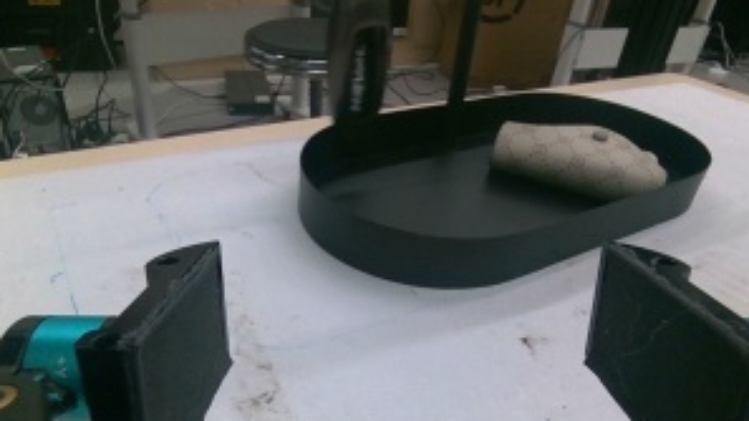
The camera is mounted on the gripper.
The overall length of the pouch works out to 4 inches.
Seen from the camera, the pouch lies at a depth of 14 inches.
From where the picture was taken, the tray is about 10 inches away.
